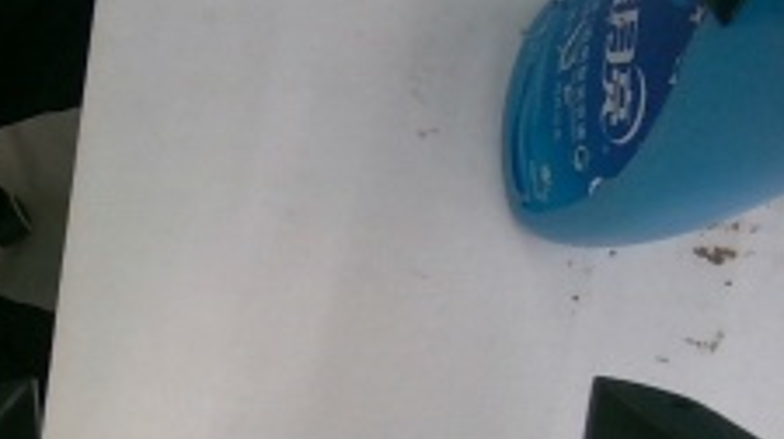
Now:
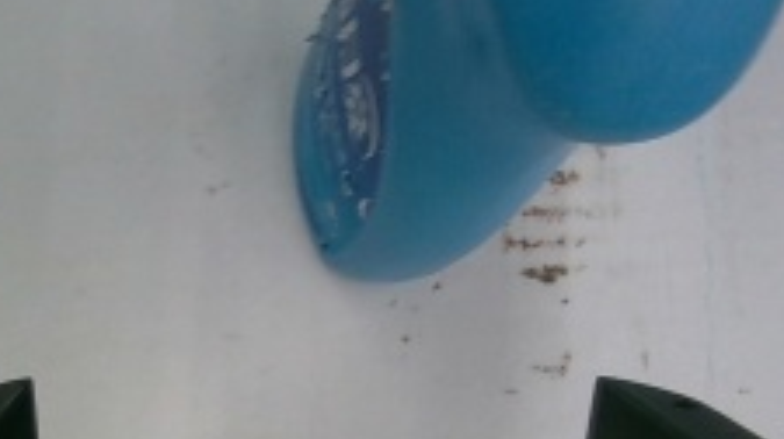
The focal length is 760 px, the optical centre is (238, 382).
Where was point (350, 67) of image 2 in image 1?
[618, 54]
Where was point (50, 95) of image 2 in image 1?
[284, 22]
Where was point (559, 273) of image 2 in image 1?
[728, 256]
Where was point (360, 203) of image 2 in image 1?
[593, 180]
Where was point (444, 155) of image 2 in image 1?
[712, 157]
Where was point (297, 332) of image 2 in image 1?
[478, 279]
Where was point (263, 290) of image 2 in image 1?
[453, 236]
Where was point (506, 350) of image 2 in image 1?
[665, 321]
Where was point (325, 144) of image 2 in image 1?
[558, 113]
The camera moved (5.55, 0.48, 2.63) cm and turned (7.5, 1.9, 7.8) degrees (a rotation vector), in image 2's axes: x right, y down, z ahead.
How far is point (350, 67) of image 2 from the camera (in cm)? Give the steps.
Same point in image 1: (618, 54)
Lens distortion: small
Corrected for the turn = (618, 54) rotated by (-7.5, -1.9, -7.8) degrees = (531, 127)
Parallax in x = 531 − 350 = 181 px
Pixels from centre = 531 − 238 = 293 px
Depth = (focal length × move right − pixels from centre × move ahead) / parallax = (760 × 5.55 − 293 × 2.63) / 181 = (4218 − 770.59) / 181 = 3447.41 / 181 = 19.0 cm
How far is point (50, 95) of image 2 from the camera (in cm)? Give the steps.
Same point in image 1: (284, 22)
Lens distortion: small
Corrected for the turn = (284, 22) rotated by (-7.5, -1.9, -7.8) degrees = (217, 136)
Parallax in x = 217 − 50 = 167 px
Pixels from centre = 217 − 238 = -21 px
Depth = (focal length × move right − pixels from centre × move ahead) / parallax = (760 × 5.55 − (-21) × 2.63) / 167 = (4218 − (-55.23)) / 167 = 4273.23 / 167 = 25.6 cm
